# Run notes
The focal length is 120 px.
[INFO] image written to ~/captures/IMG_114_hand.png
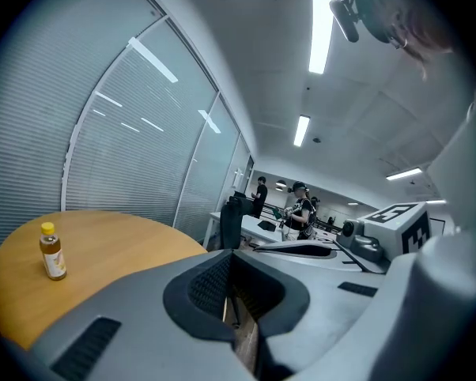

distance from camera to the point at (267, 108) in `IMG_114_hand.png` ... 2.8 m
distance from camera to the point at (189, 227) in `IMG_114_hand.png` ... 1.7 m
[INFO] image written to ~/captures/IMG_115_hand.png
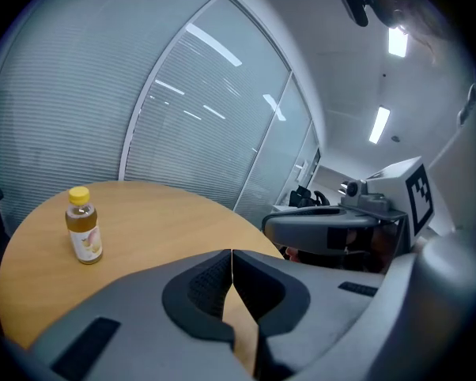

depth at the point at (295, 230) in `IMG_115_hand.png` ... 0.1 m
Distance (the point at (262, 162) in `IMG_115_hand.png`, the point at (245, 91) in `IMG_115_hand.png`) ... 0.8 m
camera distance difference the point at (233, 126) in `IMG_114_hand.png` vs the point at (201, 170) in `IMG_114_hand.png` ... 0.5 m
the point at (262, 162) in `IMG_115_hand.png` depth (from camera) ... 1.4 m
